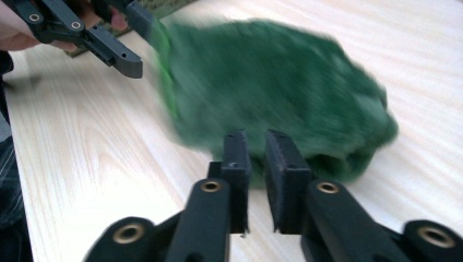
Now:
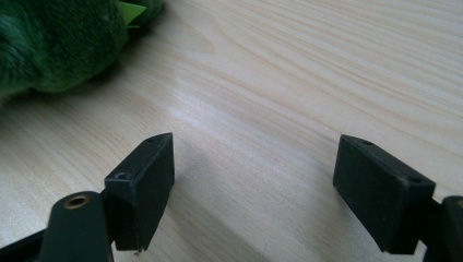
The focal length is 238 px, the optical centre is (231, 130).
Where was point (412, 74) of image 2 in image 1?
out of view
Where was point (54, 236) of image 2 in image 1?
on the gripper
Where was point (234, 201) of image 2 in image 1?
out of view
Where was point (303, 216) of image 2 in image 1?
out of view
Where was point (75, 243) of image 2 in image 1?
on the gripper
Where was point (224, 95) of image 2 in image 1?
[368, 188]
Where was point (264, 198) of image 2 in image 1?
out of view
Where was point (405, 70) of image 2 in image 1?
out of view
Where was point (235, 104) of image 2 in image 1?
[378, 197]
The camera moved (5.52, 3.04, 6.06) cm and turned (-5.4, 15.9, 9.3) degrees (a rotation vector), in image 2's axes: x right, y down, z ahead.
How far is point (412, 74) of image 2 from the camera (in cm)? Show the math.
In image 1: out of view, so can't triangulate
Estimated depth ~ 13.7 cm
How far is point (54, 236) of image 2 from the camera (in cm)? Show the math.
In image 1: it moves with the camera, so can't triangulate
Estimated depth ~ 4.8 cm
